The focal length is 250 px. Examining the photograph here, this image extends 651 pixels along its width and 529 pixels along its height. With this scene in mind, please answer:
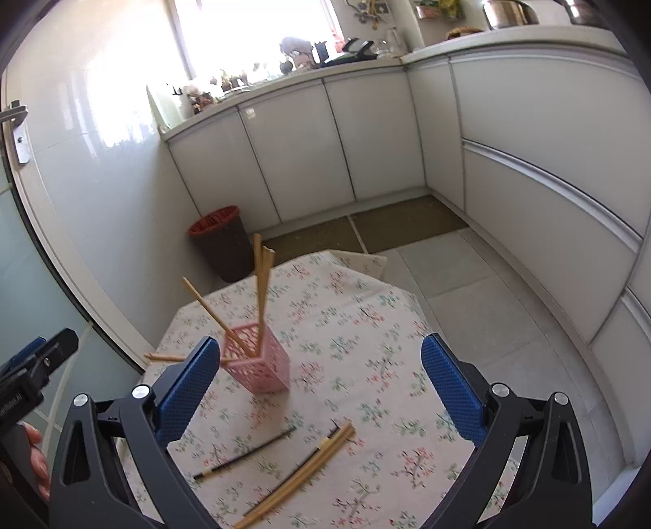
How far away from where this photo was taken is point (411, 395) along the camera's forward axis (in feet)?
1.00

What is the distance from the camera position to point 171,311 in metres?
0.82

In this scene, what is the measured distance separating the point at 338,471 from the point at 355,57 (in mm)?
1444

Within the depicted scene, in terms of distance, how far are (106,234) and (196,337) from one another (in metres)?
0.46

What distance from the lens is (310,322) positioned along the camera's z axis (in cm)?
47.2

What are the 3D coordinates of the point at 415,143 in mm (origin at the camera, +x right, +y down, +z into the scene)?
(473, -631, 1092)

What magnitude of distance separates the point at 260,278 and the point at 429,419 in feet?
0.97

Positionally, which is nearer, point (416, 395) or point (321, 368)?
point (416, 395)

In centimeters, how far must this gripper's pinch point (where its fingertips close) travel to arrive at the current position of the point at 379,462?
24.8

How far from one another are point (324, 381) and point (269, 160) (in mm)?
1034

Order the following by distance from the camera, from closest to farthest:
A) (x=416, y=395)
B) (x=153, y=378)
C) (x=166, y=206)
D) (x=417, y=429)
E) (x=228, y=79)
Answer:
(x=417, y=429)
(x=416, y=395)
(x=153, y=378)
(x=166, y=206)
(x=228, y=79)

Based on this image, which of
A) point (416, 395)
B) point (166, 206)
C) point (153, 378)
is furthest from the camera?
point (166, 206)

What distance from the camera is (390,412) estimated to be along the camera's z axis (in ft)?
0.97

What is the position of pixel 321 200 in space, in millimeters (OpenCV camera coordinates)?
(-1, -351, 1253)

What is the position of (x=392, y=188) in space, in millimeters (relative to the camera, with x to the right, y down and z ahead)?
(375, -427, 1243)

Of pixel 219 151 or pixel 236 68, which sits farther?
pixel 236 68

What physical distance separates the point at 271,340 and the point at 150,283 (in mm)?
652

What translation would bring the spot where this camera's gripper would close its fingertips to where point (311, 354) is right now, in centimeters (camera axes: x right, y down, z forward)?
(-1.8, 11.0, 28.4)

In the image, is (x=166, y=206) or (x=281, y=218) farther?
(x=281, y=218)

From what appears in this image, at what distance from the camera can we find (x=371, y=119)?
1013mm

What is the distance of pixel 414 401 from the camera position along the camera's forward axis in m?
0.30

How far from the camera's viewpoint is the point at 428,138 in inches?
39.08

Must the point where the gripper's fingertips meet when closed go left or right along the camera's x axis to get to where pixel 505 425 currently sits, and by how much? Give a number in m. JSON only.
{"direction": "right", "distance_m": 0.050}

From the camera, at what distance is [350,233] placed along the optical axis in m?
1.20

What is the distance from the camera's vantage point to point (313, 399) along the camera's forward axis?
344 mm

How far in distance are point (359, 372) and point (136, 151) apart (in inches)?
43.04

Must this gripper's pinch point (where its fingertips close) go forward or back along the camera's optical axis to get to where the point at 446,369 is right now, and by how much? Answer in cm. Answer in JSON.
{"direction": "back", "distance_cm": 4.7}
